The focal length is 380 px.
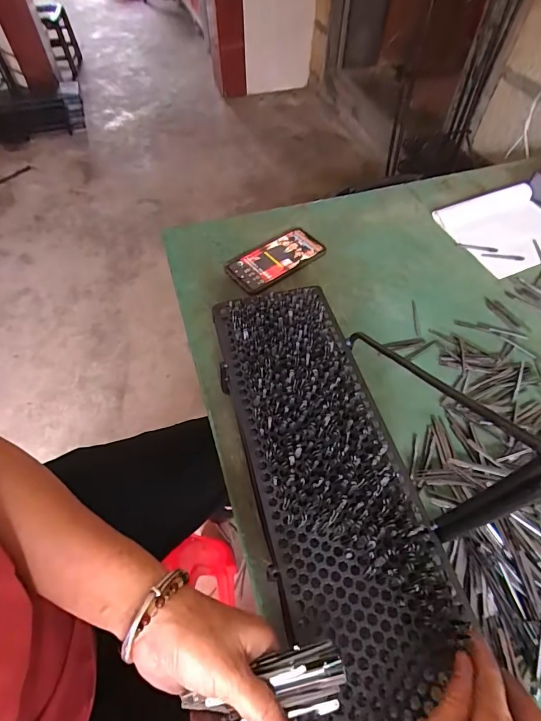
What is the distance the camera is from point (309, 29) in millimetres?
2121

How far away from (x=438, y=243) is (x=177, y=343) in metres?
0.882

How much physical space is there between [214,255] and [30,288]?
1.137 m

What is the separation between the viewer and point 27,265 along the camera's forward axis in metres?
1.586

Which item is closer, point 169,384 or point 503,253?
point 503,253

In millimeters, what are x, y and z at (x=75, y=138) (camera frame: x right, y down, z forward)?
(-1130, -1286, 2210)

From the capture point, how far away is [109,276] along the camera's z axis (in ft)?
4.901

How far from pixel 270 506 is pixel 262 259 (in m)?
0.405

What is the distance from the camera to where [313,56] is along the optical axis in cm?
229.3

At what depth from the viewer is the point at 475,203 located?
70.6 cm

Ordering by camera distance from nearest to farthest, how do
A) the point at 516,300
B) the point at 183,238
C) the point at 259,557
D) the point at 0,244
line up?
the point at 259,557 → the point at 516,300 → the point at 183,238 → the point at 0,244

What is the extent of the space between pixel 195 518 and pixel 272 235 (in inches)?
18.68

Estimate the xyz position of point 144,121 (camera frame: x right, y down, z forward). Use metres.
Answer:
(-0.681, -1.294, 2.066)

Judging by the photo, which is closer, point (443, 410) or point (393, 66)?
point (443, 410)

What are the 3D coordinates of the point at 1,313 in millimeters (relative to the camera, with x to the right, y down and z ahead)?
(-1000, -176, 1421)

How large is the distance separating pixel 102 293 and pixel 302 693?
150.2 centimetres

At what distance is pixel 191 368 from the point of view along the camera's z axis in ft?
3.950

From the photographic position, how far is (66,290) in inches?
56.60

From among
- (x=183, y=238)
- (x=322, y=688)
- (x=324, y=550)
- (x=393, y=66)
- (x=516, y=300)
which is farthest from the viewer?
(x=393, y=66)

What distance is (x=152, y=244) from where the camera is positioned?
144.4 centimetres

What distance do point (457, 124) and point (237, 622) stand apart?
1.347 metres

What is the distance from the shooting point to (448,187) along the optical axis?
30.01 inches

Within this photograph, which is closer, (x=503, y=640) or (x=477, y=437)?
(x=503, y=640)
